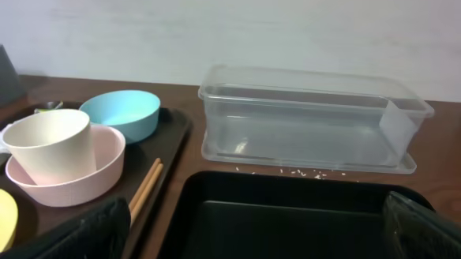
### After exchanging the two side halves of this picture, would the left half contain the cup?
no

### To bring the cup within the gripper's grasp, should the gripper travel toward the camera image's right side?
no

